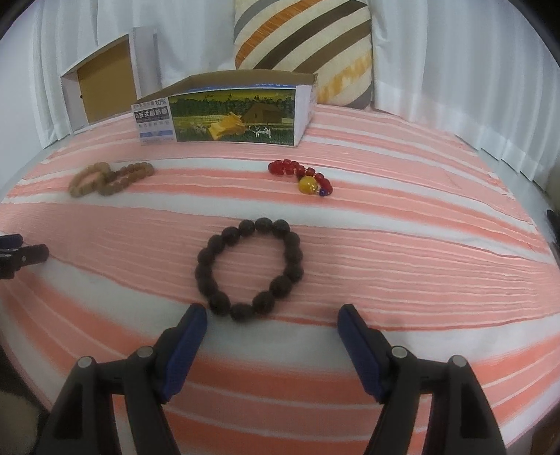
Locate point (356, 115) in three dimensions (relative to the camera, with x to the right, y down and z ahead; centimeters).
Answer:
(18.9, -27.7, 48.1)

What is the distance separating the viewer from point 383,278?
13.7cm

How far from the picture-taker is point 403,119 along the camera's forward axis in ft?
1.706

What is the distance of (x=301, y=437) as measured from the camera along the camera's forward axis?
68mm

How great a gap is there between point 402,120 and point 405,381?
0.649 m

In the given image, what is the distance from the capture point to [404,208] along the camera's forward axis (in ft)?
0.651

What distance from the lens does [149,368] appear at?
5.6 cm

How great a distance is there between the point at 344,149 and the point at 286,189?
140 mm

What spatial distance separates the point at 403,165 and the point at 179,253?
0.987 ft

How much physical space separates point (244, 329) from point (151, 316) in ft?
0.188

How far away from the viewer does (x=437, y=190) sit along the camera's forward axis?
9.30 inches

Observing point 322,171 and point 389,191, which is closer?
point 389,191

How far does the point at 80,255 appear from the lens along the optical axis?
0.138 m

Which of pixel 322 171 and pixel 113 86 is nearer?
pixel 322 171

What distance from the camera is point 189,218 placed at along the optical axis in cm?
17.6

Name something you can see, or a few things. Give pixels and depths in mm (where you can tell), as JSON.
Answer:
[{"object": "open printed carton", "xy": [224, 114], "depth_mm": 269}, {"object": "dark bead bracelet", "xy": [249, 268]}, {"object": "yellow bead", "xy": [305, 181], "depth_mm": 203}, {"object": "striped pillow", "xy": [304, 46]}]

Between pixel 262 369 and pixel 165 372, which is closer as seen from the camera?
pixel 165 372

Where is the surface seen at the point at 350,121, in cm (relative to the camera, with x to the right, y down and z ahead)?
(15.2, -22.8, 42.8)
